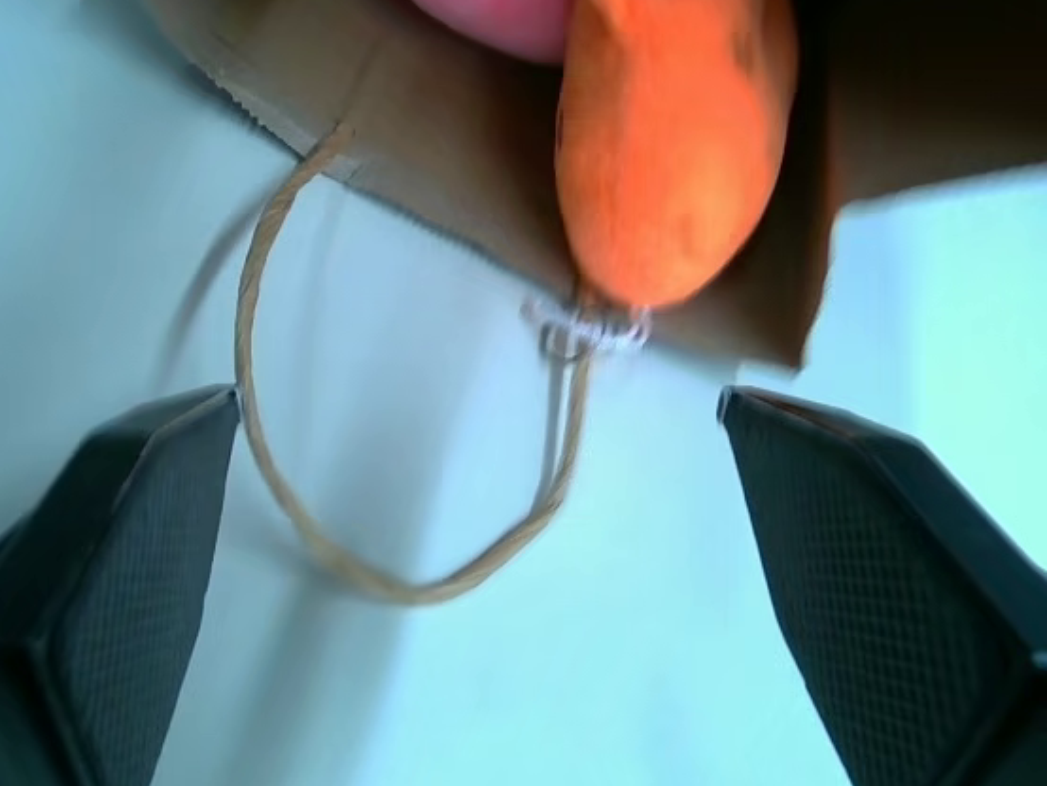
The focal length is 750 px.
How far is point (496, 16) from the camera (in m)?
0.166
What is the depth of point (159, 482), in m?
0.072
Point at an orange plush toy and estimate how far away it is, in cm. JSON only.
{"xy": [679, 63], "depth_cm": 15.2}
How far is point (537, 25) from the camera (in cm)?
16.5
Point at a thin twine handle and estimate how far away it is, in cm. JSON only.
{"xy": [386, 586], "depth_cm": 15.0}
